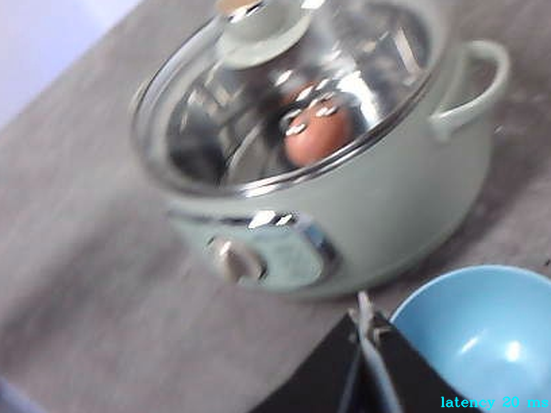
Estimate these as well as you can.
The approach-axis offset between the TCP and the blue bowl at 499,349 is 200 millimetres.
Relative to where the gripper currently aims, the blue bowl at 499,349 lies 83 millimetres to the right and 143 millimetres down.
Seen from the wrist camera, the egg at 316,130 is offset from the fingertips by 35 millimetres to the left.
